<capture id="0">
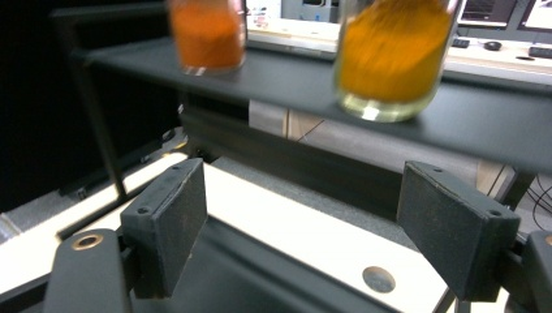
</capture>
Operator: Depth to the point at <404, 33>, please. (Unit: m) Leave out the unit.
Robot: 0.160
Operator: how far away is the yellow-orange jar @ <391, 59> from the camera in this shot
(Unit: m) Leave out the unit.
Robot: 0.168
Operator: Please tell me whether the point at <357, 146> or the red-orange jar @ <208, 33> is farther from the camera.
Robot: point at <357, 146>
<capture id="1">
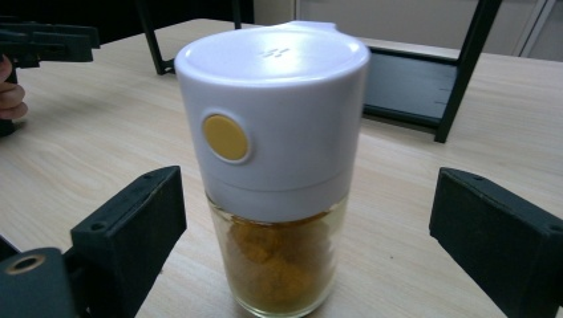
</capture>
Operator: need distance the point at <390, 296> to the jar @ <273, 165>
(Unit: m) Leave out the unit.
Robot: 0.121
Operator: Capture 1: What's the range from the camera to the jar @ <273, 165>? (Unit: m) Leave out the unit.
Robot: 0.093
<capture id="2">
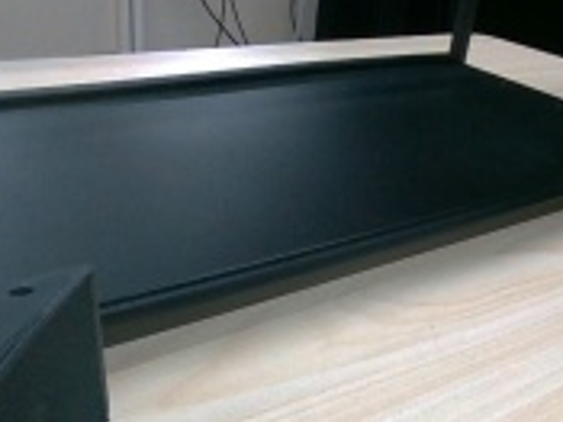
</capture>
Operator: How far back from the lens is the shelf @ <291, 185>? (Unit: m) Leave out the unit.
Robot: 0.310
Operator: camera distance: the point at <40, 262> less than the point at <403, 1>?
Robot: Yes.
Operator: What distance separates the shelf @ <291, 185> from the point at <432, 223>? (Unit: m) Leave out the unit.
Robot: 0.067
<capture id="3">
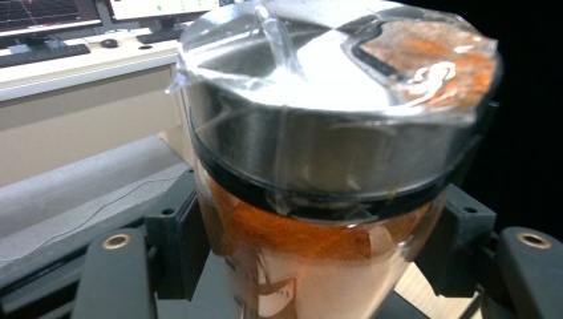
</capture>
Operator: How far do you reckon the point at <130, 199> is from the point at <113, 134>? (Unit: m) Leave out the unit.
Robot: 0.403
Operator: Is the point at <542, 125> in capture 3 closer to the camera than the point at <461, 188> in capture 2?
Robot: No.
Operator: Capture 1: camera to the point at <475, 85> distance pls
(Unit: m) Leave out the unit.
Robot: 0.400
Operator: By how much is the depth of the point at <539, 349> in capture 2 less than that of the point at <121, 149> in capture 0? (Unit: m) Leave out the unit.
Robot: 1.382
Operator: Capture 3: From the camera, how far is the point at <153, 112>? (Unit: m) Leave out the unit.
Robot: 1.564
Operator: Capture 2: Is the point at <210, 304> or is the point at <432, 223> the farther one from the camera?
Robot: point at <432, 223>
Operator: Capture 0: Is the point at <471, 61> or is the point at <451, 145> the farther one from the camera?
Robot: point at <471, 61>
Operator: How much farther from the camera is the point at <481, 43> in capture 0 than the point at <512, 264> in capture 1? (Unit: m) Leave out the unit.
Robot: 1.434
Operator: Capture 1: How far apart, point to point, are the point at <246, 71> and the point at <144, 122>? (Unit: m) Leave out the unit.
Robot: 0.274
